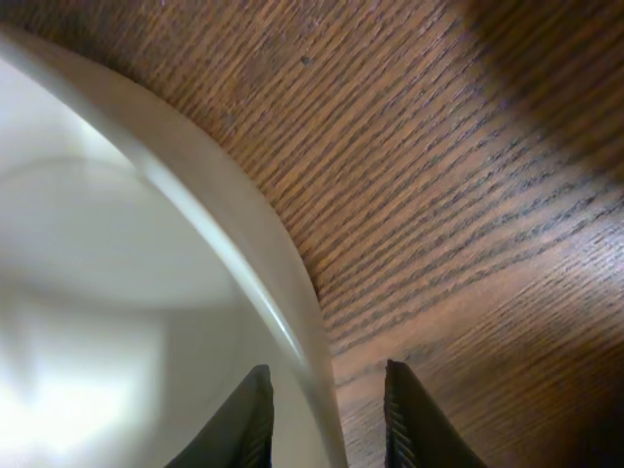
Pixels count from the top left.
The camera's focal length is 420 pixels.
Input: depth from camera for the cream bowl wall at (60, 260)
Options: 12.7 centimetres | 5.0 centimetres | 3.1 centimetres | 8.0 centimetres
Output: 12.7 centimetres
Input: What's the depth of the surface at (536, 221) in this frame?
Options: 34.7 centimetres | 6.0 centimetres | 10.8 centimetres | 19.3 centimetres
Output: 10.8 centimetres
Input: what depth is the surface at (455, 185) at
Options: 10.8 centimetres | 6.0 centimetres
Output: 10.8 centimetres
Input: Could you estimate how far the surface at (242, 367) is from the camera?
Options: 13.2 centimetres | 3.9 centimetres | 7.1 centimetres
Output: 13.2 centimetres
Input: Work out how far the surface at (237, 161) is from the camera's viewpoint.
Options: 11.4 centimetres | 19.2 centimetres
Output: 11.4 centimetres
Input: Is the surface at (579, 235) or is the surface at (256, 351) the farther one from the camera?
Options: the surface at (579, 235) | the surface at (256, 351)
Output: the surface at (256, 351)
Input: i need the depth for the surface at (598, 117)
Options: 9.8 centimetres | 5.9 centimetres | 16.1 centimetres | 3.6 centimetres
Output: 9.8 centimetres
